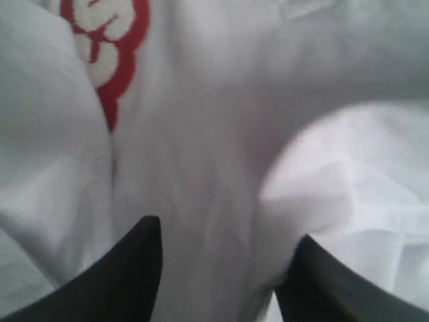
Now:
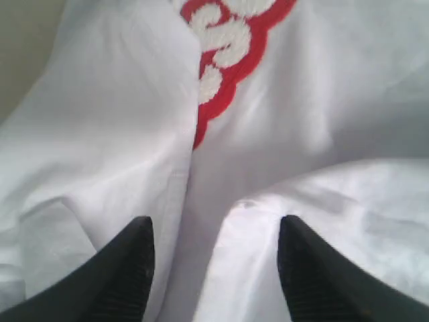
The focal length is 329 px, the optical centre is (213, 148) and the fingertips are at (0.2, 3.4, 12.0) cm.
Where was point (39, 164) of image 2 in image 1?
out of view
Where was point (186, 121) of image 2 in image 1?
[88, 111]
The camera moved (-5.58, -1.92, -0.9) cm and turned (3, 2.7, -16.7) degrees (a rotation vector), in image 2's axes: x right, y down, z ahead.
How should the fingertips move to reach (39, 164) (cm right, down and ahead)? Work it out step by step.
Same point in image 1: out of view, so can't triangulate
Depth by eye ~ 19.9 cm
Right of the camera = (x - centre x) * depth / focal length = (39 - 213) * 19.9 / 329 = -10.5 cm
Down from the camera = (y - centre y) * depth / focal length = (164 - 148) * 19.9 / 329 = 1.0 cm
From the fingertips = (right, down, depth) - fingertips = (-10.5, 1.0, 19.9) - (0.2, 3.4, 12.0) = (-10.7, -2.4, 7.9) cm
Would the fingertips close on that exact spot? no
